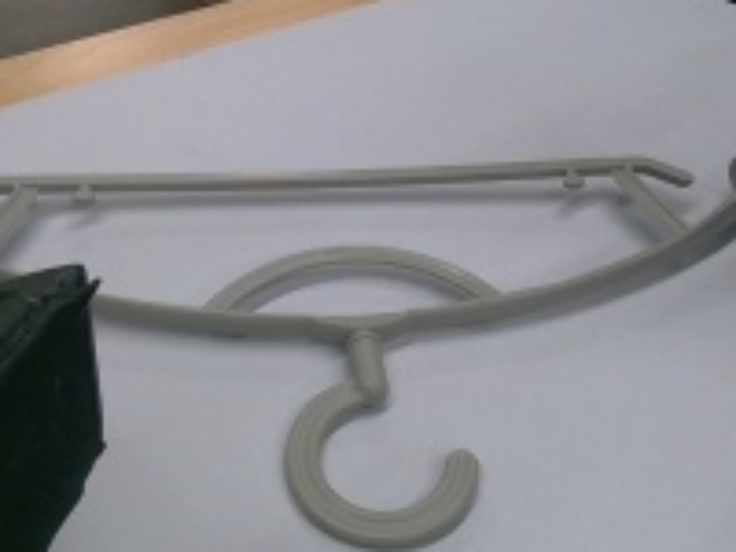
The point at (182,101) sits 17 inches from the camera.
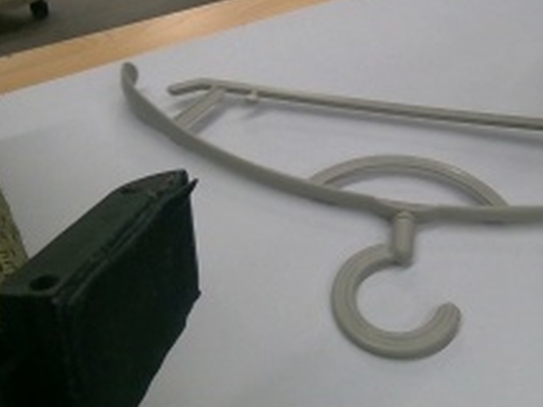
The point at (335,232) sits 12 inches from the camera.
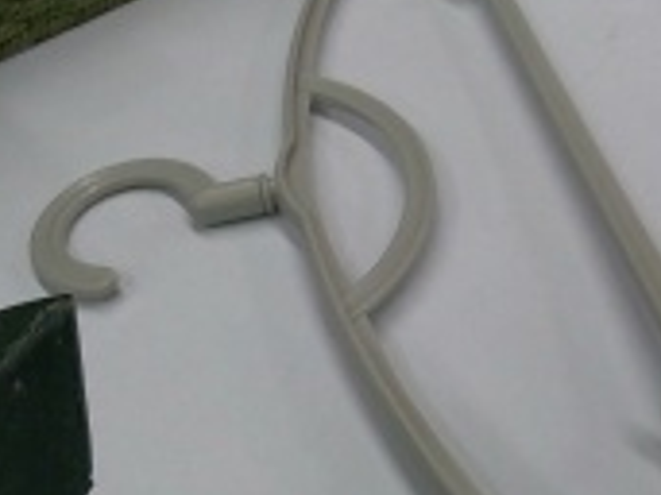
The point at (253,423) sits 9 inches from the camera.
